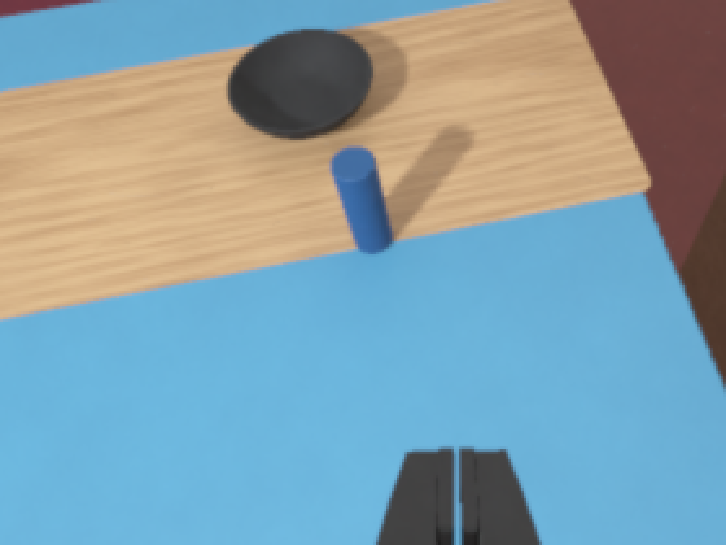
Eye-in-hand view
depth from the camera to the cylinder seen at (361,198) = 36 centimeters
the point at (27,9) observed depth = 195 centimeters
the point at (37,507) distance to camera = 36 centimeters
